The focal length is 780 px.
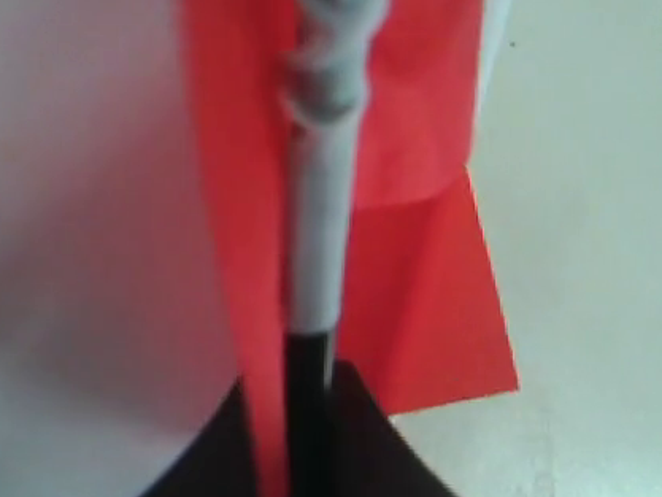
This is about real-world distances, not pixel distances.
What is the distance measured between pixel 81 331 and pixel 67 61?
51 mm

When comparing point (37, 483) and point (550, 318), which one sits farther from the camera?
point (550, 318)

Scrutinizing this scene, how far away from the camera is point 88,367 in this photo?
0.148m

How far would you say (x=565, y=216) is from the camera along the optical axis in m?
0.230

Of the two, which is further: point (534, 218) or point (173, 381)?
point (534, 218)

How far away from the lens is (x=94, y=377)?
14.9cm

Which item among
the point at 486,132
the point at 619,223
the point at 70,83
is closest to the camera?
the point at 70,83

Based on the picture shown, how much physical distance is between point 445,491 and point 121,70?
103 millimetres

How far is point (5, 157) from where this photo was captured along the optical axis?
137 mm

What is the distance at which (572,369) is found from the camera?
0.235m

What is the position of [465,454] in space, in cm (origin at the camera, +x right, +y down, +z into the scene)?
(3.5, 5.4, 21.0)

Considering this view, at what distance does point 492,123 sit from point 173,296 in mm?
101

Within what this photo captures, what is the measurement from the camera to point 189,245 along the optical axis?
15.9 centimetres

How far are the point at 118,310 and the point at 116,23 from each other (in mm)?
56

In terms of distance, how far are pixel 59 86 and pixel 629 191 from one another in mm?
177

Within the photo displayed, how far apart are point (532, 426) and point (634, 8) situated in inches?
5.08

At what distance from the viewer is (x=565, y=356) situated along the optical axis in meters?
0.233

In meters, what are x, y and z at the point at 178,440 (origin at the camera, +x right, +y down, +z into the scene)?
(-0.031, 0.039, 0.160)

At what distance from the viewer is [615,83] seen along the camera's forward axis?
0.789 ft

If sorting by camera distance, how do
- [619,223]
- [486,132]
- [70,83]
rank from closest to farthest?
[70,83] → [486,132] → [619,223]

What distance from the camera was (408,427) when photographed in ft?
0.649

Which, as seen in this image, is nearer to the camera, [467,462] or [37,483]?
[37,483]

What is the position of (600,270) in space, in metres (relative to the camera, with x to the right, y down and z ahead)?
(0.080, 0.006, 0.241)
